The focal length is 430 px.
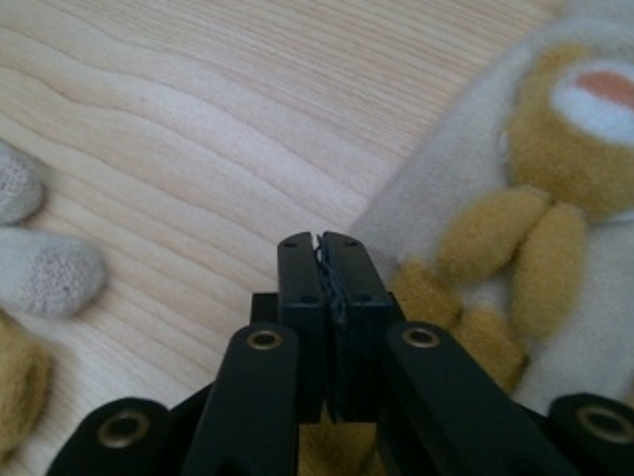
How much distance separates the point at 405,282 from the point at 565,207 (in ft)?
0.185

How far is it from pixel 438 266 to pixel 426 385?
43 mm

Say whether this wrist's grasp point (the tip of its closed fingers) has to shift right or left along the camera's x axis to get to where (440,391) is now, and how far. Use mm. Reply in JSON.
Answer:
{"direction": "right", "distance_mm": 18}

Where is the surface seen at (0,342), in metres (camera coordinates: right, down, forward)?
(-0.079, 0.026, 0.101)

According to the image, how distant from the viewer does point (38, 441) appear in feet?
0.342

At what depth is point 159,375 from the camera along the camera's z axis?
0.111m

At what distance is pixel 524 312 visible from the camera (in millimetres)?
114

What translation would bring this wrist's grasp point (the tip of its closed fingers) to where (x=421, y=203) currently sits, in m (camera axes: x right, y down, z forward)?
(0.028, -0.018, 0.003)

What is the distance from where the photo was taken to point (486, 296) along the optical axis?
118mm

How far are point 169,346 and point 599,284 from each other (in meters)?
0.116

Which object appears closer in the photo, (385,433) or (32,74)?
(385,433)

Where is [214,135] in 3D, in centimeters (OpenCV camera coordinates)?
(-3.3, -3.2, 13.4)

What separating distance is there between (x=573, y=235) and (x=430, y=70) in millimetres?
67

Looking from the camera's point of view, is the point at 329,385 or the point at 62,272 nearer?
the point at 329,385

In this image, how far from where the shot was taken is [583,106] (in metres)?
0.126

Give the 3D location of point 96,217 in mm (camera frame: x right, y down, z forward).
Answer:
(-67, -6, 124)

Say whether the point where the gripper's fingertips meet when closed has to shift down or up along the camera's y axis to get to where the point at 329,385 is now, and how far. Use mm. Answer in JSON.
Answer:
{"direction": "down", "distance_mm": 20}

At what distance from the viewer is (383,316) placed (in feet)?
0.247

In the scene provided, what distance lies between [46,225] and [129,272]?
0.102 feet

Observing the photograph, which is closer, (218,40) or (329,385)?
(329,385)

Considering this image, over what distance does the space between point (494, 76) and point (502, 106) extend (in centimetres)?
1.1

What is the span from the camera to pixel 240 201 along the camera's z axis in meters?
0.127

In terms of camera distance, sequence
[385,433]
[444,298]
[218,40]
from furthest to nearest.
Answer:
1. [218,40]
2. [444,298]
3. [385,433]

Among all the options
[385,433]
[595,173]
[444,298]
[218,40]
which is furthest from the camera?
[218,40]

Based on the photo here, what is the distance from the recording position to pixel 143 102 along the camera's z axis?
0.137 meters

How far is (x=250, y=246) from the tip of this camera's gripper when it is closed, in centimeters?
2.2

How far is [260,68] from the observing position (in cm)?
14.2
